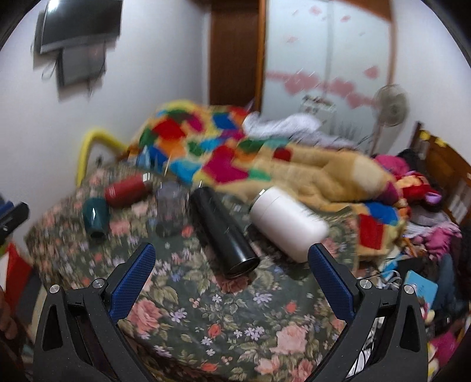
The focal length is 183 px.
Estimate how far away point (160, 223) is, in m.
0.36
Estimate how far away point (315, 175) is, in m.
0.58
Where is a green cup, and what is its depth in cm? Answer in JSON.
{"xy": [93, 218], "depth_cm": 29.9}
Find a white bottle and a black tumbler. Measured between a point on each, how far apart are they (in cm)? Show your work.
White bottle: pixel (287, 221), depth ≈ 27.6 cm
Black tumbler: pixel (224, 232), depth ≈ 27.9 cm
Offset in the image plane ≈ 10.1 cm
Depth offset = 27.9 - 27.6 = 0.3 cm
Straight-line distance = √(offset in the image plane² + depth offset²) = √(10.1² + 0.3²) = 10.1 cm
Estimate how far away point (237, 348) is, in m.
0.19
